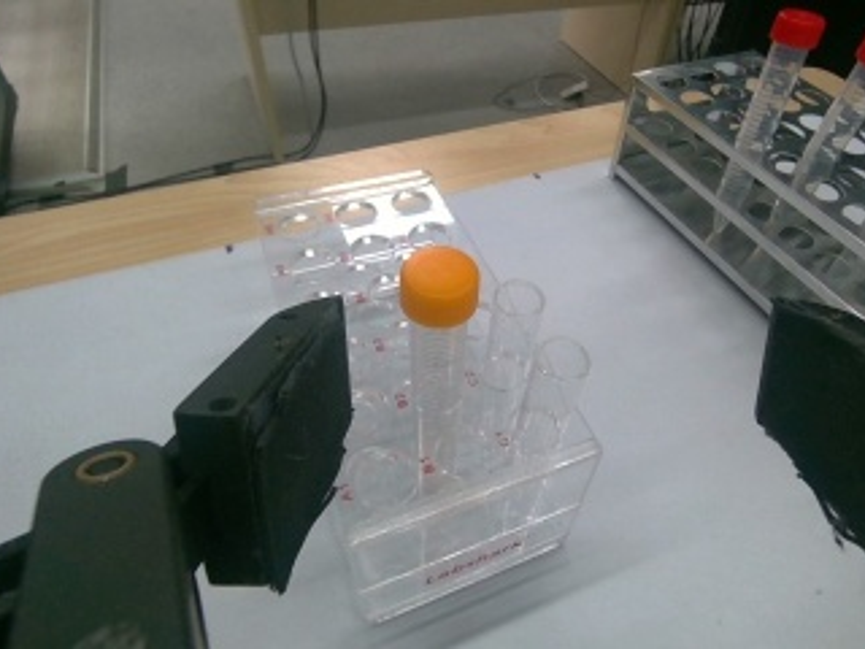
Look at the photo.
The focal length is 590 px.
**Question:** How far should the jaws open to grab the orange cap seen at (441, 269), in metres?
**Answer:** 0.019 metres

